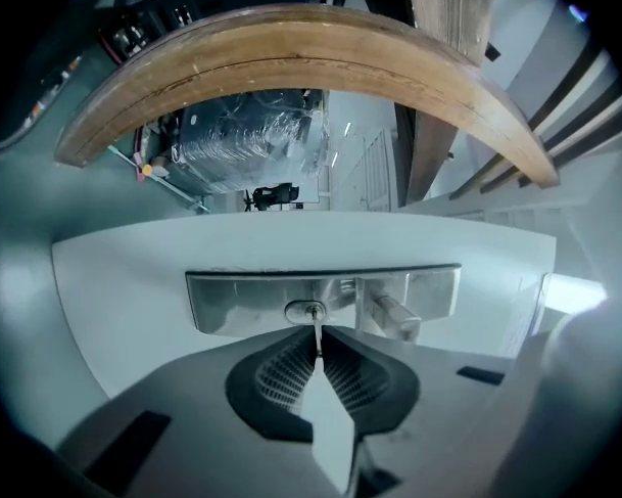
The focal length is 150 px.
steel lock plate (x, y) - (241, 300)
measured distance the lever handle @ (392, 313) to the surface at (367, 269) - 0.05 m
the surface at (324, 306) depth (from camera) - 0.15 m
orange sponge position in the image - No orange sponge in this image
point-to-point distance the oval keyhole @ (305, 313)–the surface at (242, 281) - 0.07 m
